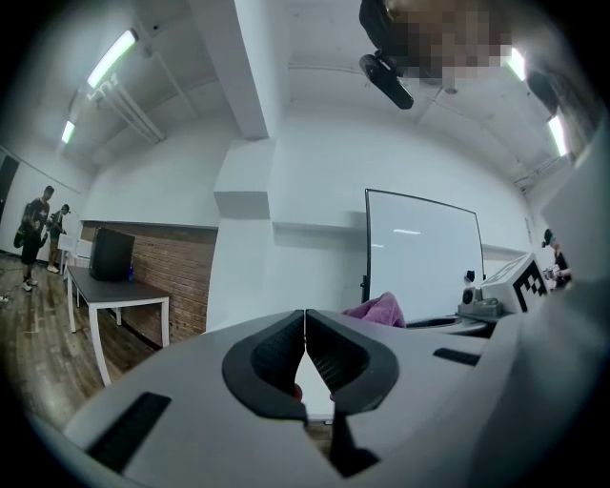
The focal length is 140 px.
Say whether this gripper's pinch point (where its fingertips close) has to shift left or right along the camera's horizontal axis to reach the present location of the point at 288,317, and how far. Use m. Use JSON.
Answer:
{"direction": "left", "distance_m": 0.020}

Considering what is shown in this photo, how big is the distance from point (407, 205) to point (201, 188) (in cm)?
171.9

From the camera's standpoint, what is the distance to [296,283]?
3.470 feet

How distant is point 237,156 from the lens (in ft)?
3.07

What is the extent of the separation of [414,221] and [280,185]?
3.306 feet

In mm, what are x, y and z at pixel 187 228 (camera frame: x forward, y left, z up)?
(1194, 1160, 123)

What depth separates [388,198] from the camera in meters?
0.87

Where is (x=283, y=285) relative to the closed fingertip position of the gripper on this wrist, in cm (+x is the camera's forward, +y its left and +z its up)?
(94.6, 16.5, -28.8)

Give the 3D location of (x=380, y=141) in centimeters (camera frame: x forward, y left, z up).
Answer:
(119.9, -78.5, 102.0)

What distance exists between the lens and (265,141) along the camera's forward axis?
96.9 centimetres

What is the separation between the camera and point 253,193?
34.21 inches

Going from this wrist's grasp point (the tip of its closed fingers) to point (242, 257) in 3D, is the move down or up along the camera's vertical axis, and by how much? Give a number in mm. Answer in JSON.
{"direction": "down", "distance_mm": 63}

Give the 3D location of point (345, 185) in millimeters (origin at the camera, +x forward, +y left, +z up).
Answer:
(1072, -327, 439)

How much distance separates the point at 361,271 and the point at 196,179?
68.08 inches

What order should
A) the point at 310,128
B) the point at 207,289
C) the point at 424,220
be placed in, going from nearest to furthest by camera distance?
the point at 424,220 < the point at 207,289 < the point at 310,128

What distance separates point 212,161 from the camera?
1199 mm

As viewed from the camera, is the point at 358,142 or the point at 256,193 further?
the point at 358,142

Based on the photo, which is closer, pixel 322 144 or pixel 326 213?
pixel 326 213

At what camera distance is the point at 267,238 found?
953 mm

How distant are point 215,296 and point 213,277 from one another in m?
0.14

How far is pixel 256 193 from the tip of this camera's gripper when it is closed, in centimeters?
89.1

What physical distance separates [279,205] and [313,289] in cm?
67.4

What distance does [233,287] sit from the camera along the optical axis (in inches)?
34.85

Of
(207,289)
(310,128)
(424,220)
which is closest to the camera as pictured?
(424,220)

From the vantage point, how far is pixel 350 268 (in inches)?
42.28

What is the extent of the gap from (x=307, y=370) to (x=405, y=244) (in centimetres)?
87.2
